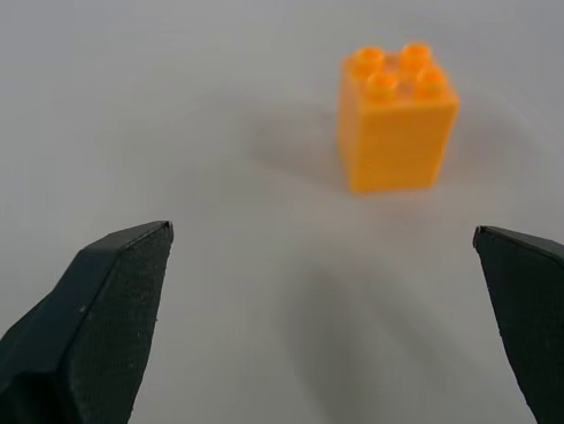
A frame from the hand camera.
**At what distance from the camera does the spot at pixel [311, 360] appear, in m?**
I'd say 0.124 m.

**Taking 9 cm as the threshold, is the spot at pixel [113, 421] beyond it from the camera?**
No.

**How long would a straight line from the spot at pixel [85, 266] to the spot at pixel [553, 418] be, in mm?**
~78 mm

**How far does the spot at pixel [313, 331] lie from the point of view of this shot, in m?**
Maybe 0.130 m.

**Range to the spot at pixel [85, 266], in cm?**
Close to 7.2 cm.

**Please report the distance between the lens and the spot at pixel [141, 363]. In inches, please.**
Estimated at 3.2 in.

